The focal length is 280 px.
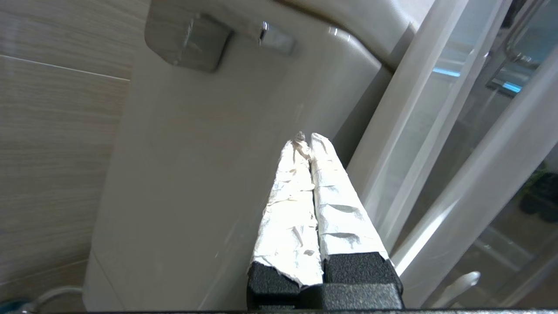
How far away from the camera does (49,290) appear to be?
1.454ft

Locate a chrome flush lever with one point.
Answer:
[192,41]

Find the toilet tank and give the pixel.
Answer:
(195, 165)
